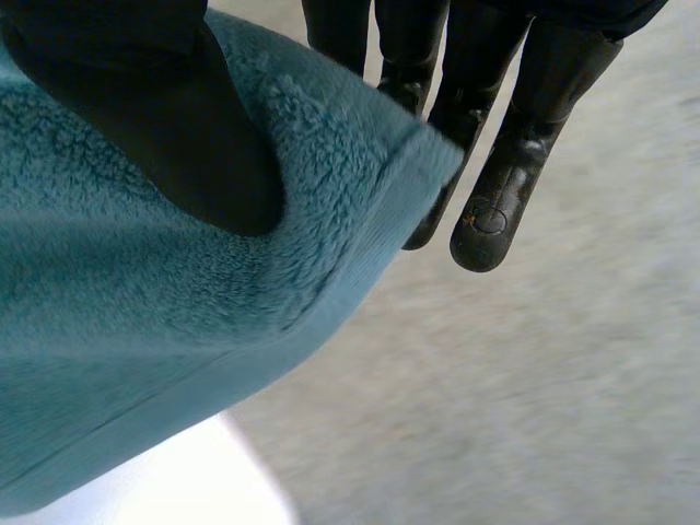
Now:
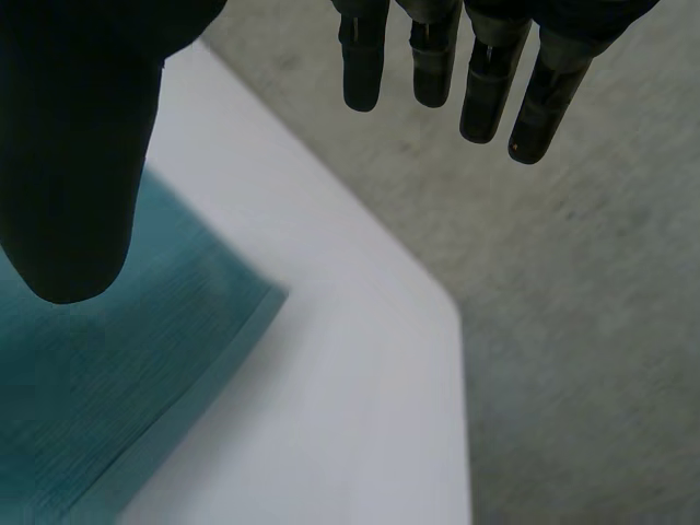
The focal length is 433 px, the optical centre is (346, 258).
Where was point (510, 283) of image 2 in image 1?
[351, 498]
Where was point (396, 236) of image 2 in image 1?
[244, 437]
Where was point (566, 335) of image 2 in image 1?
out of view
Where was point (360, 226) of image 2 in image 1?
[205, 427]
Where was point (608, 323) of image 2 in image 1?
out of view
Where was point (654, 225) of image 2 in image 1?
[477, 454]
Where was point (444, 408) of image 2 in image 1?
out of view
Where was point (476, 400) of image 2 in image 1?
out of view
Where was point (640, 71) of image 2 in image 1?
[462, 322]
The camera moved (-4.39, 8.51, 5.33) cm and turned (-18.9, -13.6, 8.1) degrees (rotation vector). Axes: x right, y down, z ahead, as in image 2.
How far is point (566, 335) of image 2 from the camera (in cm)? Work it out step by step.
In image 1: out of view, so can't triangulate
Estimated depth ≈ 67.5 cm
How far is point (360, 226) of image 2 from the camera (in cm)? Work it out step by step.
In image 1: (205, 427)
Lens distortion: small
Corrected for the turn = (205, 427) rotated by (18.9, 13.6, -8.1) degrees = (331, 282)
Parallax in y = 282 - 226 = 56 px
Pixels from centre = 282 - 258 = 24 px
Depth = (focal length * move down - pixels from centre * move ahead) / parallax = (433 * 8.51 - 24 * 5.33) / 56 = (3684.83 - 127.92) / 56 = 3556.91 / 56 = 63.5 cm
